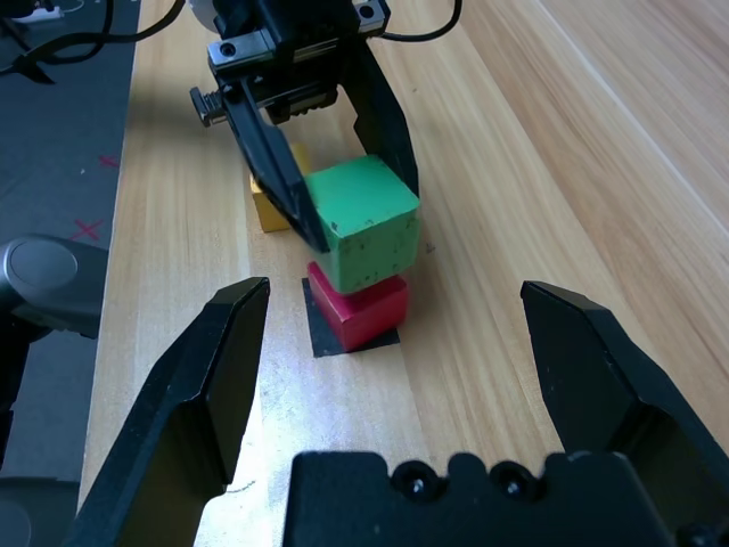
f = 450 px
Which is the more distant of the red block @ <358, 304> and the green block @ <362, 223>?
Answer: Probably the red block.
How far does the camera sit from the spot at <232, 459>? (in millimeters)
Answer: That's 95 mm.
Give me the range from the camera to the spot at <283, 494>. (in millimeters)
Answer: I'd say 213 mm.
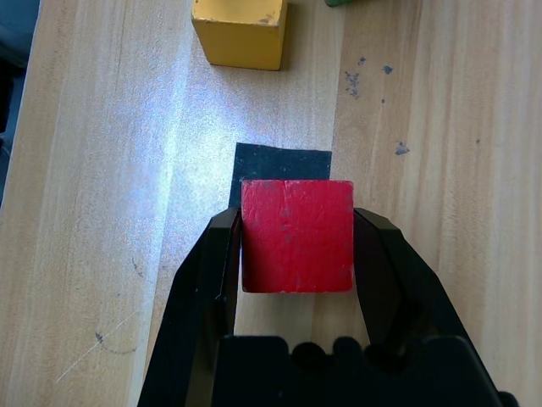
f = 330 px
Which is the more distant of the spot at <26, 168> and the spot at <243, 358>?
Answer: Probably the spot at <26, 168>.
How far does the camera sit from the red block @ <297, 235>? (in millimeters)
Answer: That's 123 mm.
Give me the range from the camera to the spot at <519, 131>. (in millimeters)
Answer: I'd say 166 mm.
